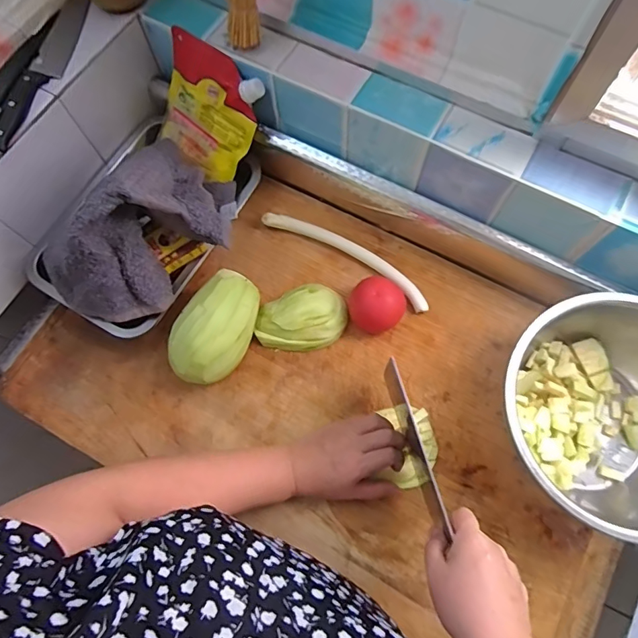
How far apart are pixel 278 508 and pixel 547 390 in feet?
1.12

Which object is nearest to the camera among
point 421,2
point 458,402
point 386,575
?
point 421,2

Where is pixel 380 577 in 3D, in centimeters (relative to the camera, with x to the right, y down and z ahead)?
(6.8, 28.6, 50.1)

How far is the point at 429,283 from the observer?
59.3 centimetres

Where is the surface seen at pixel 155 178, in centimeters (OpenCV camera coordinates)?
(-17.7, -15.2, 48.7)

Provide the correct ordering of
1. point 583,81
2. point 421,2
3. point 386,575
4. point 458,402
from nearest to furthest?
point 583,81 → point 421,2 → point 386,575 → point 458,402

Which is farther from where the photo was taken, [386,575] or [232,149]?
[232,149]

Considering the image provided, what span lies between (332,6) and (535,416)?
0.51m

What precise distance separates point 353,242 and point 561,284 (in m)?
0.28

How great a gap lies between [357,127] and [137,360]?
39.5 cm

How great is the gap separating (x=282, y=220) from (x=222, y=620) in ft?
1.55

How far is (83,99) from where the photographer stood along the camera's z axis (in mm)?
544

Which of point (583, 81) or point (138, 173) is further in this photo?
point (138, 173)

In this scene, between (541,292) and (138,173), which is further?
(541,292)

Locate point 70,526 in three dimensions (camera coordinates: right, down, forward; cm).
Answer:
(-17.9, 14.9, 32.7)

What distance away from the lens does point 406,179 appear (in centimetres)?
55.5

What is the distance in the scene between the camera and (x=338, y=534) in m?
0.51

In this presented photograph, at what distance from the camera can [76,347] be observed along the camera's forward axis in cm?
58.7

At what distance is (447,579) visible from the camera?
359mm

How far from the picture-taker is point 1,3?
1.683 ft

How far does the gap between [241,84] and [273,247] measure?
0.20 metres

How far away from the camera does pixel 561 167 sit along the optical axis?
1.532 ft

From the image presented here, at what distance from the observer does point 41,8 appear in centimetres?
53.4
